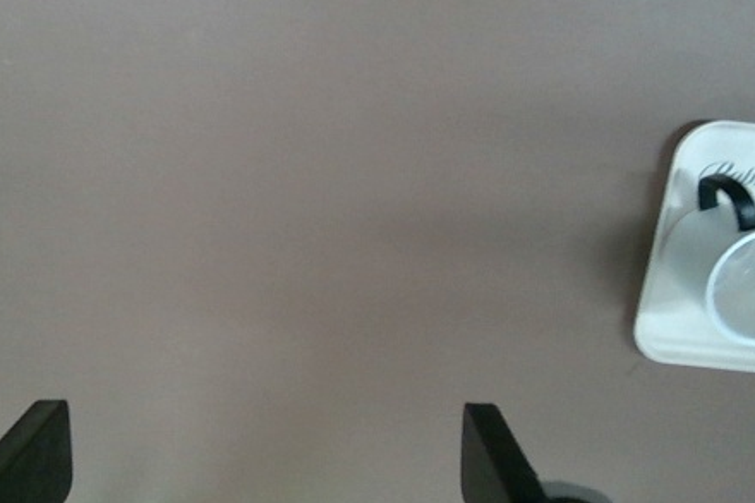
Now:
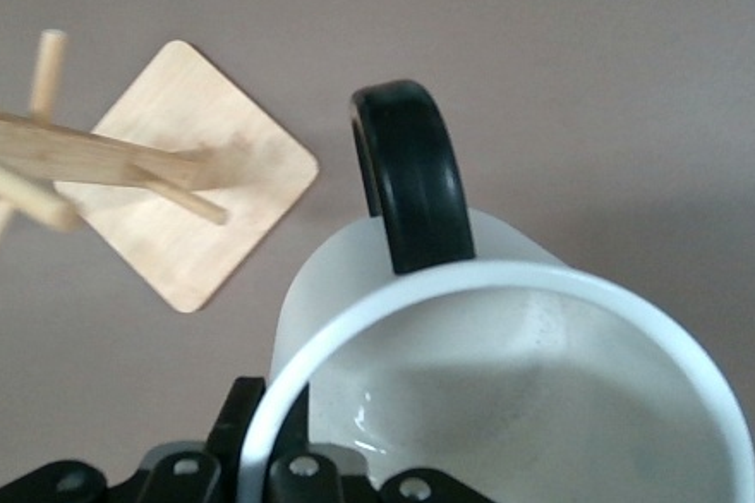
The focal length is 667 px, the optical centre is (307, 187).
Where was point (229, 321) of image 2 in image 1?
out of view
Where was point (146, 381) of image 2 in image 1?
out of view
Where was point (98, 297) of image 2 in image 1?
out of view
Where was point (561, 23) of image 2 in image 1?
out of view
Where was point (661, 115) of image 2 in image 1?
out of view
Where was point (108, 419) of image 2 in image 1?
out of view
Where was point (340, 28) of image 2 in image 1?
out of view
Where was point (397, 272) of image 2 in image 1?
moved
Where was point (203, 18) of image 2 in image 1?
out of view
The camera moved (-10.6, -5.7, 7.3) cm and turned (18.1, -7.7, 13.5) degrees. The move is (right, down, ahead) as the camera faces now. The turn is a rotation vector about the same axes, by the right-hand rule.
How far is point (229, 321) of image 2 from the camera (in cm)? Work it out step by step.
Same point in image 1: out of view, so can't triangulate
Depth by eye ≈ 52.5 cm
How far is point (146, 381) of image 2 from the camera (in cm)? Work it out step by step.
Same point in image 1: out of view, so can't triangulate
Depth by eye ≈ 53.3 cm
